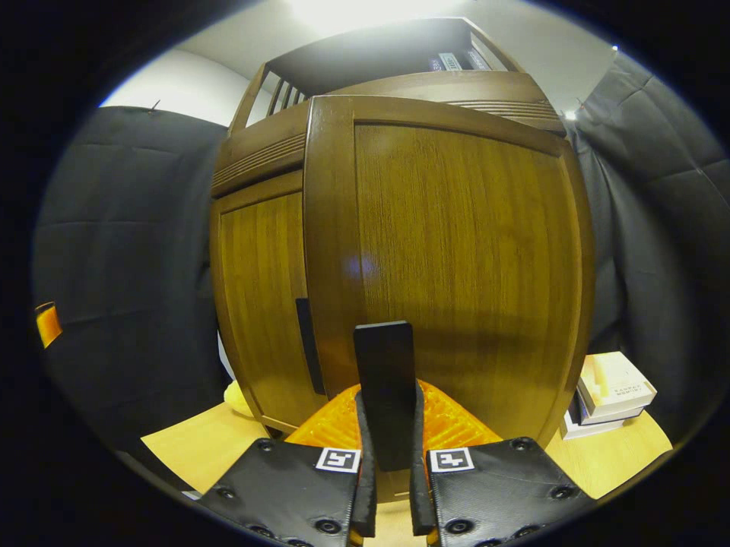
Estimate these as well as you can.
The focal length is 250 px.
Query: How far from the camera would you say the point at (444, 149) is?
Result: About 5.7 in.
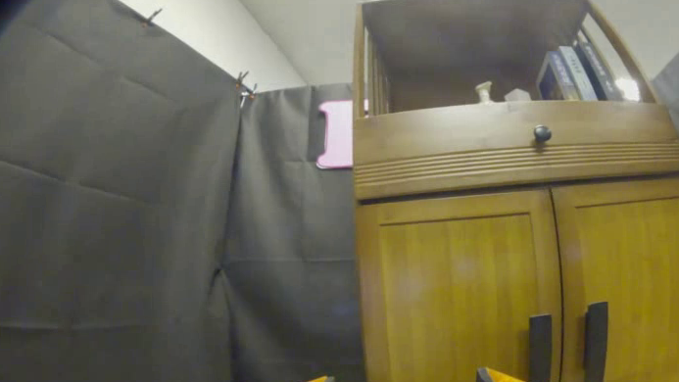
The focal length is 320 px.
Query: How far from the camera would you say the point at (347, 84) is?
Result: About 59.9 in.
